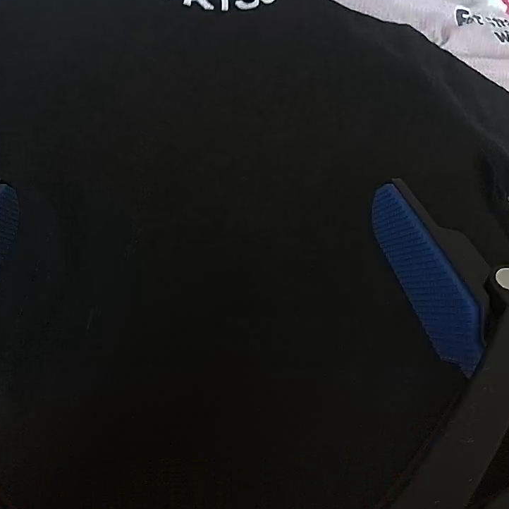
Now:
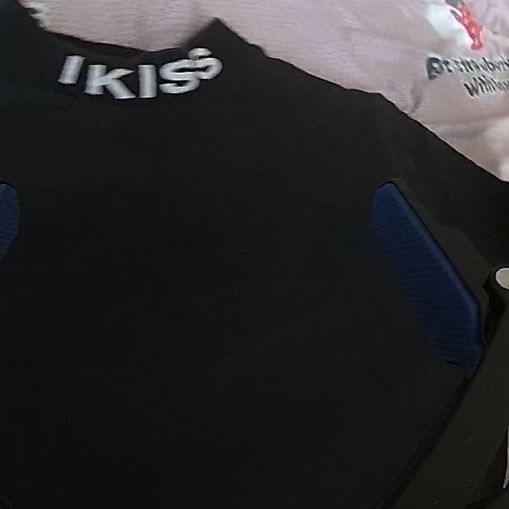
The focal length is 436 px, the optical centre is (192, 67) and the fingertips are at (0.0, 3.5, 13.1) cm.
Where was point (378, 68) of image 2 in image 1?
[411, 13]
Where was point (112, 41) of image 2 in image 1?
out of view
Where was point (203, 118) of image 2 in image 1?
[264, 24]
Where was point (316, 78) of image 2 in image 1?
[355, 11]
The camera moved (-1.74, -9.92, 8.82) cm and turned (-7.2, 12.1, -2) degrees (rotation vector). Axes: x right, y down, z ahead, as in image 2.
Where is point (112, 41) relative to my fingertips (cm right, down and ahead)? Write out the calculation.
Same point in image 1: out of view, so can't triangulate
Depth ≈ 24.5 cm
Right of the camera = (x - centre x) × depth / focal length = (112 - 192) × 24.5 / 436 = -4.5 cm
Down from the camera = (y - centre y) × depth / focal length = (41 - 67) × 24.5 / 436 = -1.5 cm
From the fingertips = (right, down, depth) - fingertips = (-4.5, -1.5, 24.5) - (0.0, 3.5, 13.1) = (-4.5, -5.0, 11.4) cm
Between the fingers? no
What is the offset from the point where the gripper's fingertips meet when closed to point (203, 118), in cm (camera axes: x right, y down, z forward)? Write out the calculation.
Same point in image 1: (264, 24)
Lens distortion: small
Without the rotation = (264, 24) rotated by (7.2, -12.1, 2) degrees = (174, -31)
Disparity in y = -31 - 118 = -149 px
Pixels from centre = -31 - 67 = -98 px
Depth = (focal length × move down - pixels from centre × move ahead) / disparity = (436 × (-9.92) - (-98) × 8.82) / (-149) = (-4325.12 - (-864.36)) / (-149) = -3460.76 / (-149) = 23.2 cm
Right of the camera = (x - centre x) × depth / focal length = (203 - 192) × 23.2 / 436 = 0.6 cm
Down from the camera = (y - centre y) × depth / focal length = (118 - 67) × 23.2 / 436 = 2.7 cm
From the fingertips = (right, down, depth) - fingertips = (0.6, 2.7, 23.2) - (0.0, 3.5, 13.1) = (0.6, -0.8, 10.1) cm
Between the fingers? no
